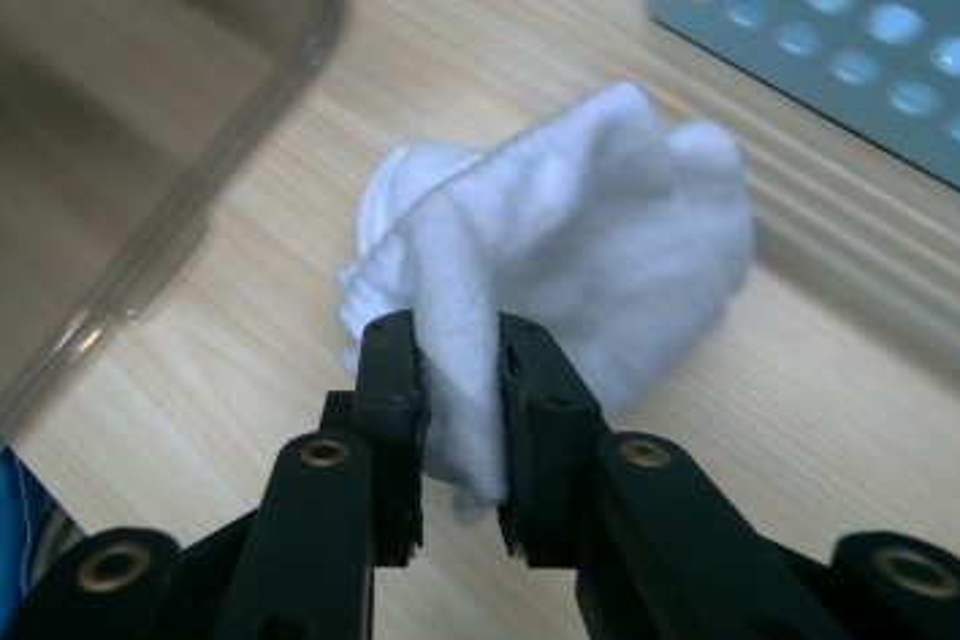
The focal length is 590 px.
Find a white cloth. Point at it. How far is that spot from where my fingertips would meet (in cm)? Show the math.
Where the fingertips would meet: pixel (444, 358), depth ≈ 11.2 cm
White cloth: pixel (473, 223), depth ≈ 10.9 cm
Forward = object depth − fingertip depth = 10.9 − 11.2 = -0.3 cm
Right of the fingertips ≈ 0.5 cm
Down from the fingertips ≈ -2.5 cm
Distance = √(forward² + right² + down²) = √((-0.3)² + 0.5² + (-2.5)²) = 2.6 cm
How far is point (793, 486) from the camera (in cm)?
14.9
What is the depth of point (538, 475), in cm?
7.6
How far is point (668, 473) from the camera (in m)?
0.066
